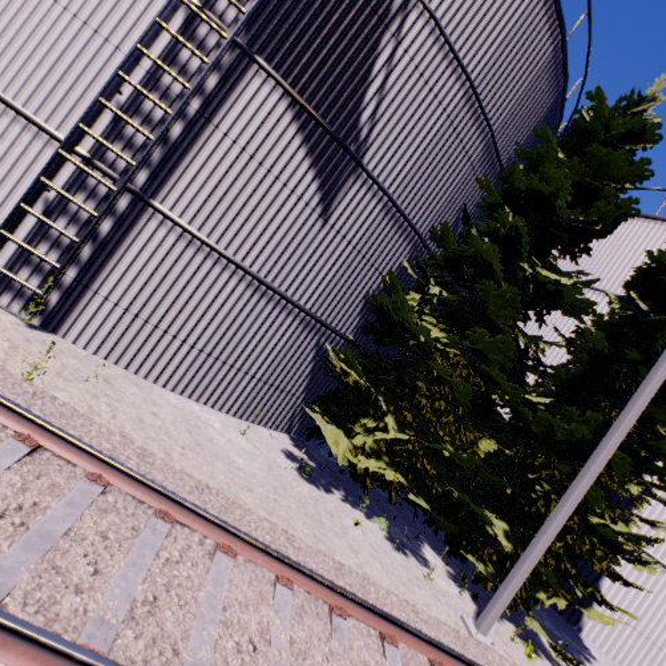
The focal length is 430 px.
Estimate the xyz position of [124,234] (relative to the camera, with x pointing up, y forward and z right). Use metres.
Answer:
(1.70, 7.64, -3.57)

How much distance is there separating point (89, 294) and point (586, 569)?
13.7m

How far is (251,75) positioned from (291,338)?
16.5 ft

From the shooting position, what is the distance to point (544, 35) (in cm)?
978

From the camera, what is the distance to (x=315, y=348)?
9.96 metres

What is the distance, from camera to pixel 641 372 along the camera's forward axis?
30.4 feet

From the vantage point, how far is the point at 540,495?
924cm

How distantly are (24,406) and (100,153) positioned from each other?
4424mm

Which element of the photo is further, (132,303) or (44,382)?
(132,303)

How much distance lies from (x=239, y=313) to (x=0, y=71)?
529 centimetres

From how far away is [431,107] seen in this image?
8934 millimetres

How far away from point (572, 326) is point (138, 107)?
13462mm

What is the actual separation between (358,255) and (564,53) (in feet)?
25.3

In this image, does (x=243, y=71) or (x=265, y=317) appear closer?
(x=243, y=71)

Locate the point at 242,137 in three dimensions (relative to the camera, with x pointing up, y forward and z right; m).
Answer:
(3.49, 7.74, -1.59)

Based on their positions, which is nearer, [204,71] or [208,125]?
[204,71]

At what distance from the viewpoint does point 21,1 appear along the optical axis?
7.14 m

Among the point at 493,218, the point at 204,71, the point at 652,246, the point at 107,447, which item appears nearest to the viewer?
the point at 107,447

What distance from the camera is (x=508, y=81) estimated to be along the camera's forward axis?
977 centimetres

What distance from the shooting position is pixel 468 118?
957cm

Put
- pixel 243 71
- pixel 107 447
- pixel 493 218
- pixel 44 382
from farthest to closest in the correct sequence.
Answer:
pixel 493 218 > pixel 243 71 > pixel 44 382 > pixel 107 447

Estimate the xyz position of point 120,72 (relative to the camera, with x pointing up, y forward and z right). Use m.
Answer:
(4.07, 6.90, -3.29)

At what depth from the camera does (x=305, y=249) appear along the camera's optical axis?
8.78 meters
